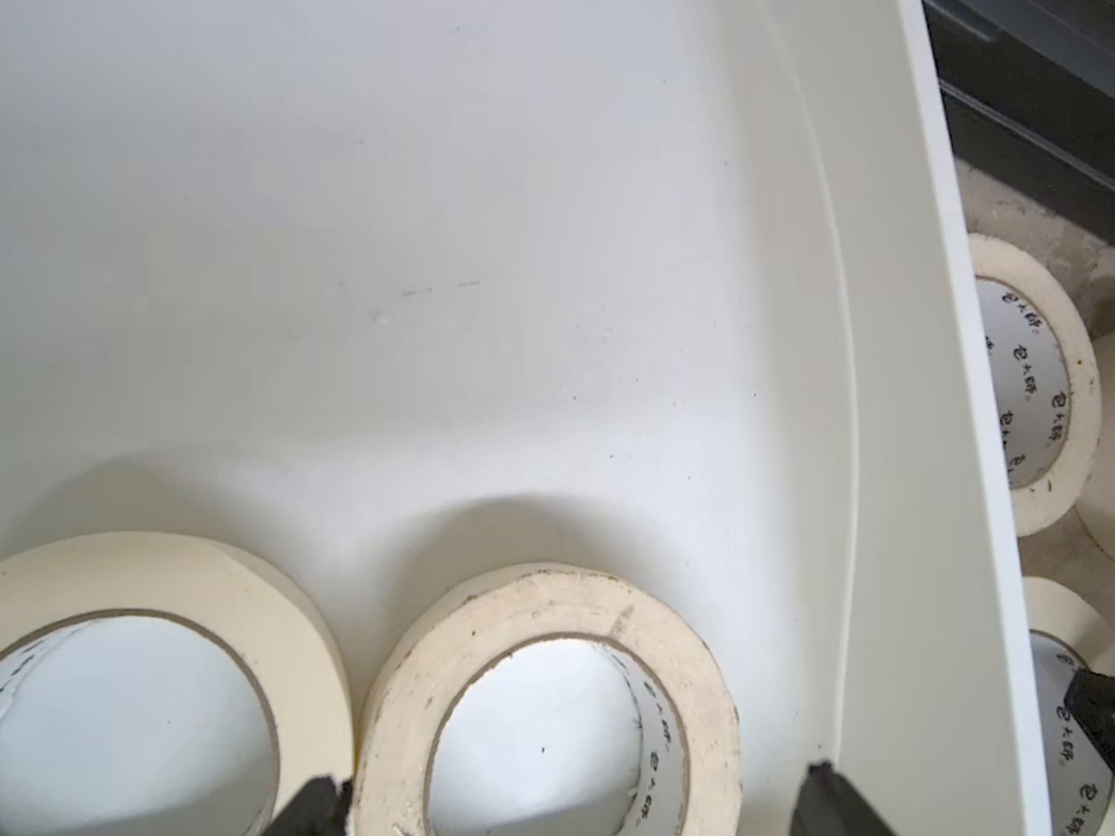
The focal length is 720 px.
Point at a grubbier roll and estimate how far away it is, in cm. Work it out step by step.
Location: (549, 604)
Opposite edges: (358, 772), (736, 823)
Size in the image = √((736 - 358)² + (823 - 772)²) = 381 px
Actual size ≈ 11.5 cm
Depth = focal length · actual size / size in the image = 720 · 11.5 / 381 = 21.7 cm
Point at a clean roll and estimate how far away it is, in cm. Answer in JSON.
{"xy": [76, 577], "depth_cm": 18.1}
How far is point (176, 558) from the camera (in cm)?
18.8
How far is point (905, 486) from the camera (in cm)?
22.9
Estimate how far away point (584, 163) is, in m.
0.281
